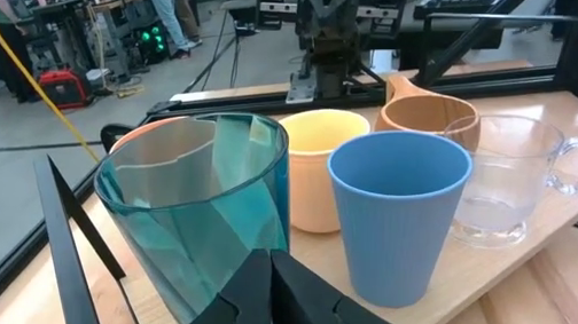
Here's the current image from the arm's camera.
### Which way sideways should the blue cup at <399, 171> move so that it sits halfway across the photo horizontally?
left

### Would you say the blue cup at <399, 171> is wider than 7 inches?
No

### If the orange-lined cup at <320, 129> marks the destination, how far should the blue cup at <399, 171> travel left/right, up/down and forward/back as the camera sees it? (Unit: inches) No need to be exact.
left 1, up 2 and forward 4

